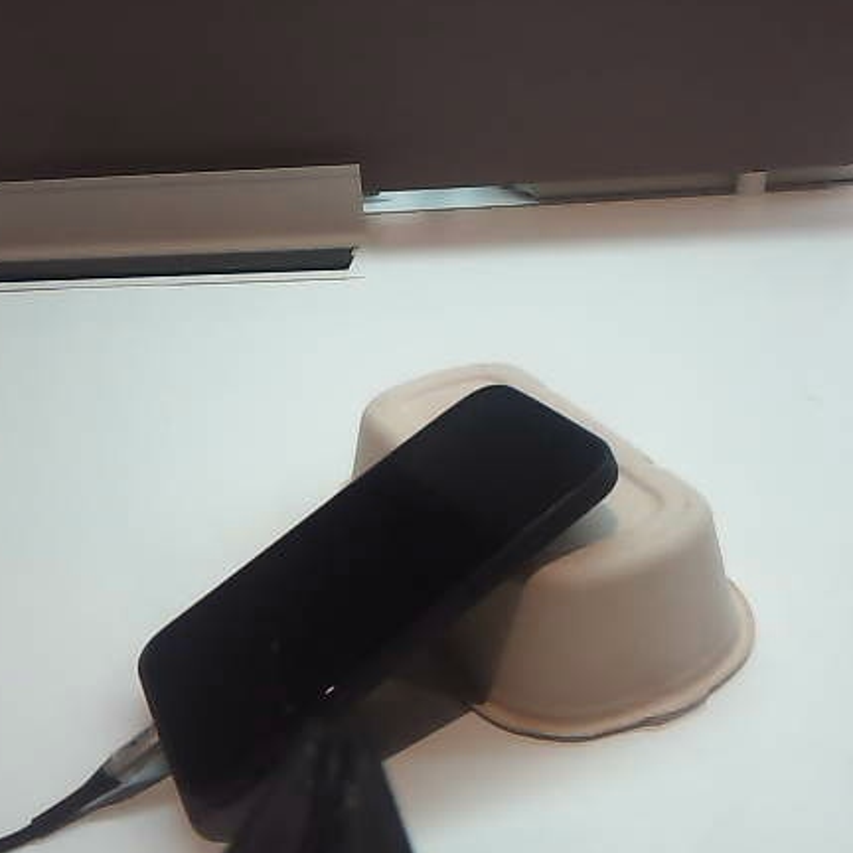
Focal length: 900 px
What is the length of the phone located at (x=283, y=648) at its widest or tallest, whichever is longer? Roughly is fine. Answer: 6 inches
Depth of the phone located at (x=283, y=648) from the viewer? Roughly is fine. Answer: 11 inches
